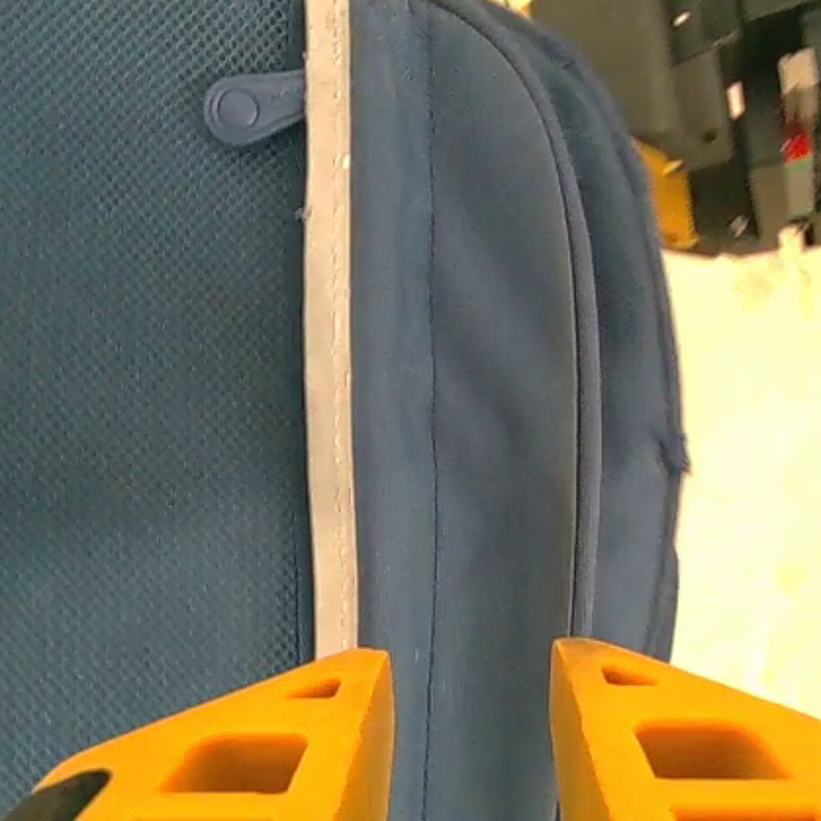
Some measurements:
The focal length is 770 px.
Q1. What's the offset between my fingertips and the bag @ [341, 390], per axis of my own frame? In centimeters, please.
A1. left 2.4 cm, then up 0.7 cm, then forward 6.6 cm

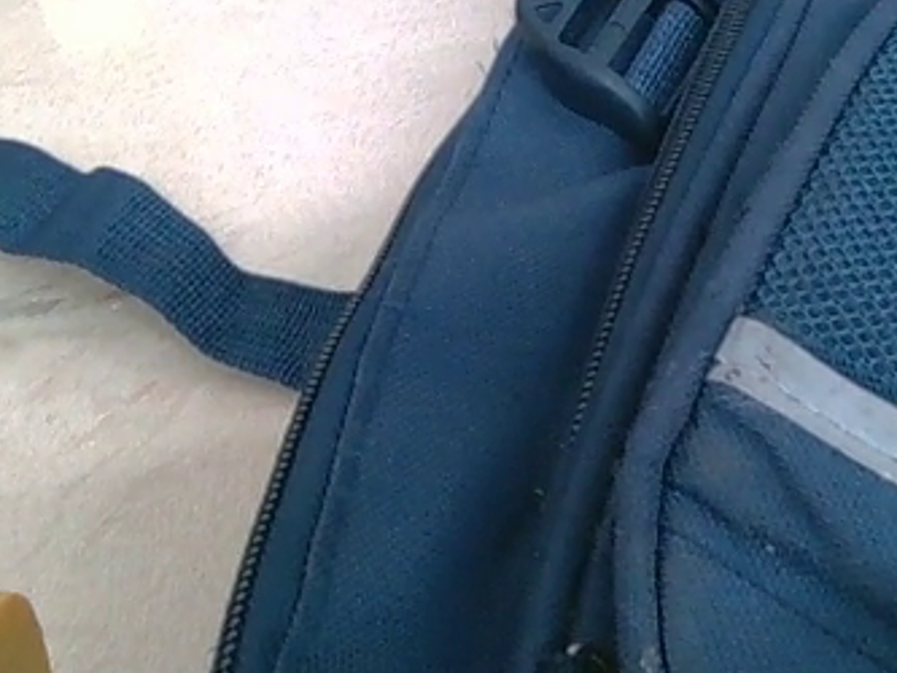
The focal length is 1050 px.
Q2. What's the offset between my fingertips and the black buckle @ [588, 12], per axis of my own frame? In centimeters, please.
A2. right 0.5 cm, then up 2.5 cm, then forward 12.4 cm

